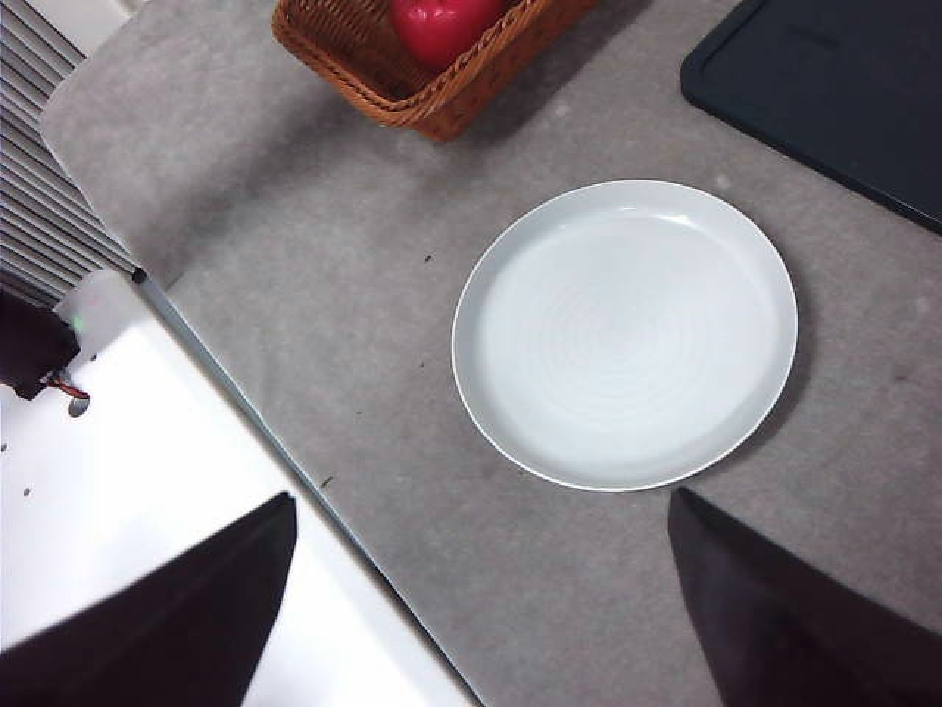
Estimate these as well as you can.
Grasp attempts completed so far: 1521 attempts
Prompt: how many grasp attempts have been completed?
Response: 1521 attempts

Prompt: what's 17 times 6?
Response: 102

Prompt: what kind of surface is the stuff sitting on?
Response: It's a mottled grey tabletop or mat next to a white surface.

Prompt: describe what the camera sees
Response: A round white plate on a grey surface, with a brown woven basket holding a shiny red apple-like object, a dark flat board, and two dark gripper fingers at the bottom edge.

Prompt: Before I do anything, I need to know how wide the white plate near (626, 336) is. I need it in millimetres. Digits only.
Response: 186

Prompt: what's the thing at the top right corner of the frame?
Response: It's a flat, dark board or tray with rounded corners.

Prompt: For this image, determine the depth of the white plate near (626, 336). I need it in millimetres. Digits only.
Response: 372

